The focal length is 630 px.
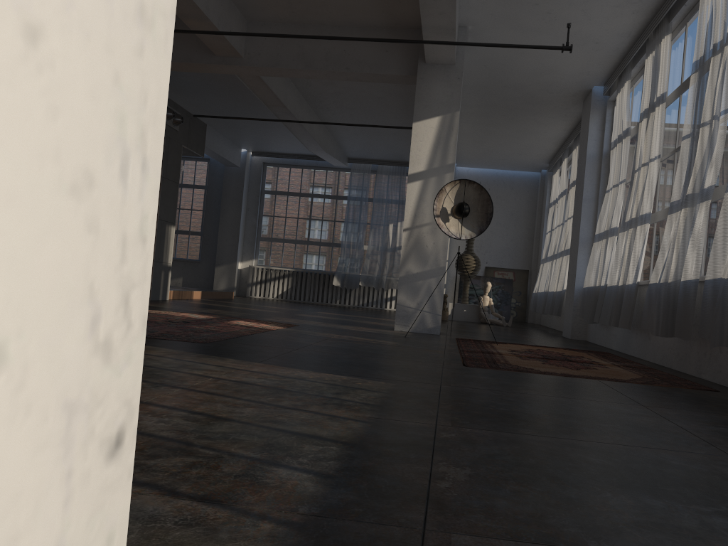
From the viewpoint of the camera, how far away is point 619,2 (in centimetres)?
709

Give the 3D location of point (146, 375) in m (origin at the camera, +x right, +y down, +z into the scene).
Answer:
(-1.16, 0.42, 2.99)

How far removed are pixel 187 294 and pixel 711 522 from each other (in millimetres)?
11588

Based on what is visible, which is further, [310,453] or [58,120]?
[310,453]

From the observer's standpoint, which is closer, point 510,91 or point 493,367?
point 493,367

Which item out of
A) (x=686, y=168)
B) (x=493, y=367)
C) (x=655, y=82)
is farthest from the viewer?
(x=655, y=82)

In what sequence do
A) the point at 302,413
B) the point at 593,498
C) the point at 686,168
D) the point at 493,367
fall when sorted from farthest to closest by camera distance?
the point at 686,168
the point at 493,367
the point at 302,413
the point at 593,498

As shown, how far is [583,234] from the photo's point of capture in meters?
9.93

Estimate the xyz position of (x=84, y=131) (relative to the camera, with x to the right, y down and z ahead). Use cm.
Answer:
(-15, -8, 31)

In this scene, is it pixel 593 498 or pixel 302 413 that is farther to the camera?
pixel 302 413

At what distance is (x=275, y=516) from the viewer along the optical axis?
1339mm

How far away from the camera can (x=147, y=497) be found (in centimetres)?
138

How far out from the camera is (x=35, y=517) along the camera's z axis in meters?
0.30

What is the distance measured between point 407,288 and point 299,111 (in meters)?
5.16

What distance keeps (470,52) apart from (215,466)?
27.4 ft

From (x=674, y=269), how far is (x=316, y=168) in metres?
12.9

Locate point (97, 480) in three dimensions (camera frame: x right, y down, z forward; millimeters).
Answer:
(-163, 108, 350)

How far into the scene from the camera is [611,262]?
8.67 meters

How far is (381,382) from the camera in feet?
11.3

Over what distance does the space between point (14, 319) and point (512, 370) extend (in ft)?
14.8

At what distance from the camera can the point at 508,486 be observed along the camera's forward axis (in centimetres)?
171

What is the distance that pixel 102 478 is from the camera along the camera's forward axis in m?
0.35

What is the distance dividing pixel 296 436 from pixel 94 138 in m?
1.82
